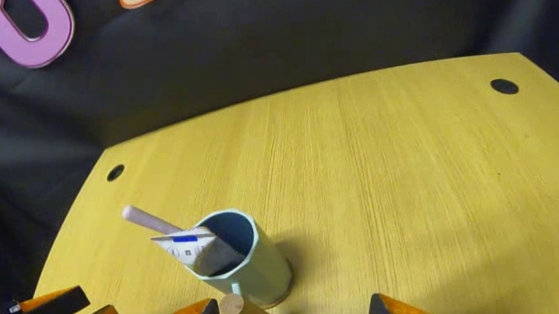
Comparing the cup near x=254, y=268 with the desk near x=437, y=211, the nearer to the camera is the cup.
The depth of the spot at pixel x=311, y=107 is 22 inches.
From the lens, the spot at pixel x=342, y=157 is about 17 inches away.
The direct distance between the cup near x=254, y=268 and the desk near x=437, y=211 works out to 9 inches.
Measured point to point, the spot at pixel x=311, y=107 and the spot at pixel x=342, y=157 are 7 inches apart.
The distance between the lens and the spot at pixel x=428, y=11 is 19 inches.
From the camera's viewpoint, the closer of the spot at pixel x=144, y=178 and the spot at pixel x=494, y=152 is the spot at pixel x=494, y=152.
